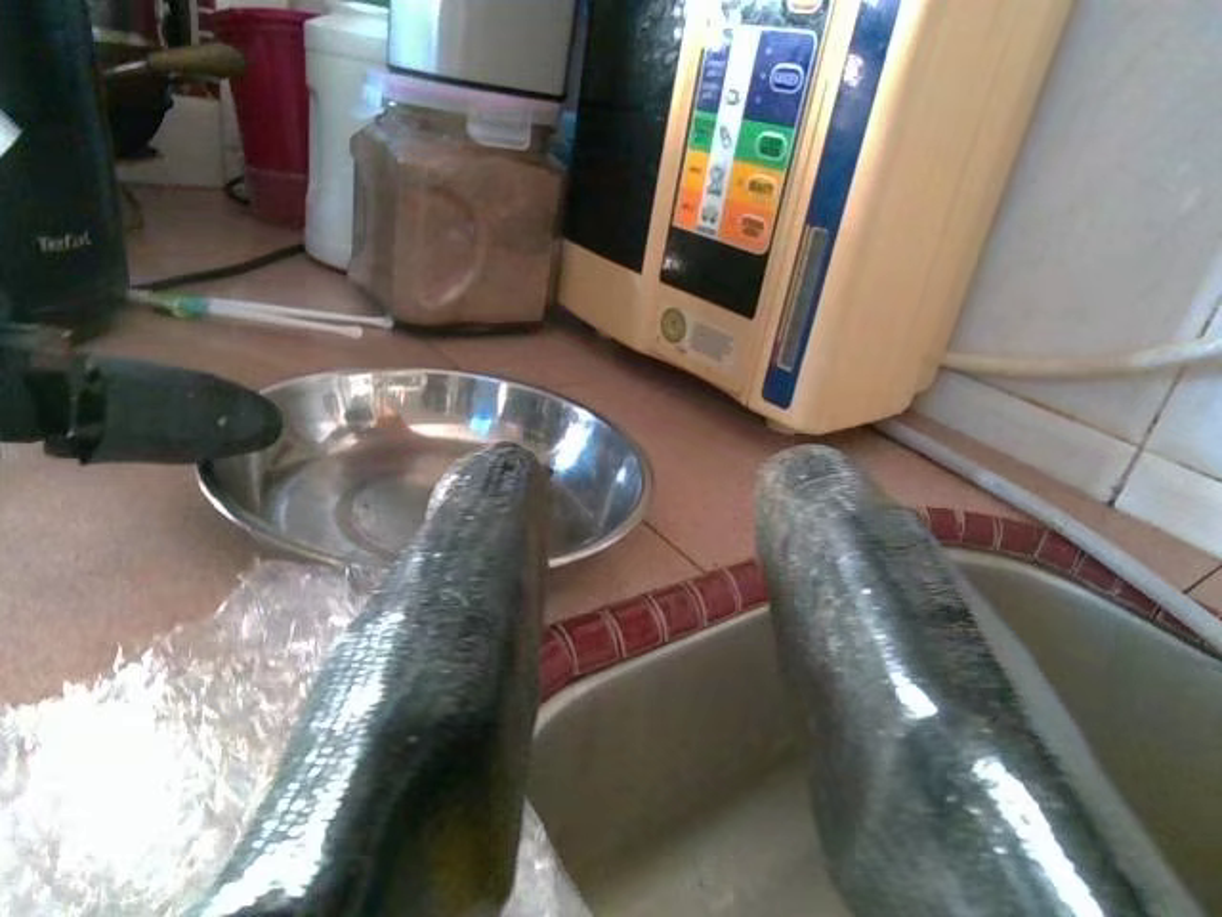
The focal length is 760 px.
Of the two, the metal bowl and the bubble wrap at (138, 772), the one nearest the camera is the bubble wrap.
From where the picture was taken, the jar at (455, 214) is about 0.438 m away.
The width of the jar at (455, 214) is 0.127 m.
